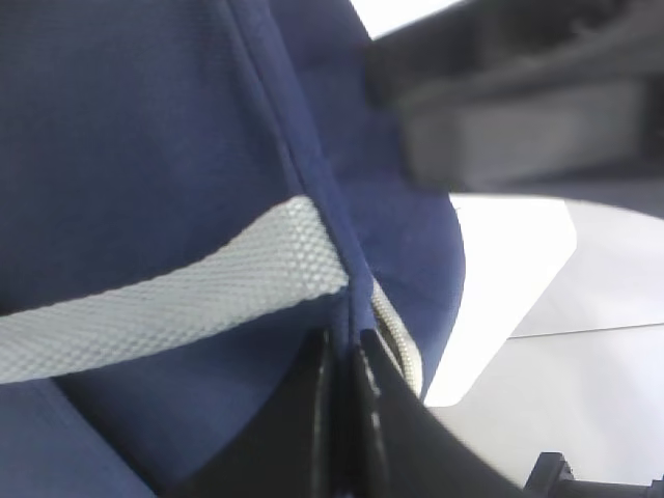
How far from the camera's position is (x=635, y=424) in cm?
75.8

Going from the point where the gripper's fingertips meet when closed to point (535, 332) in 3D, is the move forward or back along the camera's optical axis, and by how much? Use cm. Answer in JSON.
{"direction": "forward", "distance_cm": 71.5}

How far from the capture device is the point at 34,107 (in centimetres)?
14.0

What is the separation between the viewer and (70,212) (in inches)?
5.47

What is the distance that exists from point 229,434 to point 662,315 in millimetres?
758

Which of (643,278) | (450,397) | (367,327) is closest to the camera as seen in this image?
(367,327)

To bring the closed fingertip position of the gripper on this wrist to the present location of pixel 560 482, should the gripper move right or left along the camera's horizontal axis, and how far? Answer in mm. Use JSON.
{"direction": "right", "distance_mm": 243}

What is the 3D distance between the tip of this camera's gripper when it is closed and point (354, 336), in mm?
15

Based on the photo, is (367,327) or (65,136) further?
(65,136)

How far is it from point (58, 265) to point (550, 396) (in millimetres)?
867

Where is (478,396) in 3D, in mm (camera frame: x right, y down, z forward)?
(265, 300, 931)

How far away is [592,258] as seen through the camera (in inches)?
29.87

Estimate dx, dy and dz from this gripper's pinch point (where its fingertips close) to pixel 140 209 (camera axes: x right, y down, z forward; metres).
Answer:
(-0.054, -0.038, 0.017)

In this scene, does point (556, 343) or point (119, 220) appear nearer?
point (119, 220)

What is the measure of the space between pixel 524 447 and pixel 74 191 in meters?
0.925

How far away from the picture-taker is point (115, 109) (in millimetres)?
139

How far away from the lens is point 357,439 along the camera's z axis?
0.296 feet

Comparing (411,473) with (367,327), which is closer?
(411,473)

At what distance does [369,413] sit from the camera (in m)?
0.082

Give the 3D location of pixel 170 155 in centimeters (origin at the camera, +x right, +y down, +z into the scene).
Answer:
(-4.3, -2.0, 13.7)

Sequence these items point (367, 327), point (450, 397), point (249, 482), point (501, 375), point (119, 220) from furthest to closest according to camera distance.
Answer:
point (501, 375) > point (450, 397) > point (119, 220) > point (367, 327) > point (249, 482)

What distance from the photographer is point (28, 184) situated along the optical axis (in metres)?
0.140

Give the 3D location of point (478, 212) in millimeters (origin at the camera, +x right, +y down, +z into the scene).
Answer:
(161, -21, 563)

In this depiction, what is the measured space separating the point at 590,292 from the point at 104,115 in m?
0.783

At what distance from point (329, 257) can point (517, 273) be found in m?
0.529

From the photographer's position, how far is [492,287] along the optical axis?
546mm

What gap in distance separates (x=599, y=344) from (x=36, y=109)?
0.822 metres
